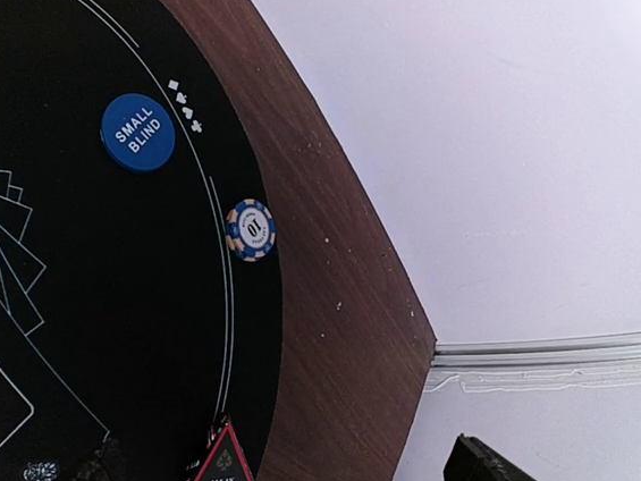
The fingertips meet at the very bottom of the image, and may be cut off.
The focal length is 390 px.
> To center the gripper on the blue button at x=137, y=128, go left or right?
left
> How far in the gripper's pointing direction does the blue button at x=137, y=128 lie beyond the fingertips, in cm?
around 15.3 centimeters
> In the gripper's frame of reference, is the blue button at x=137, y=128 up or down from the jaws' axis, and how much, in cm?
up by 7.6 centimeters
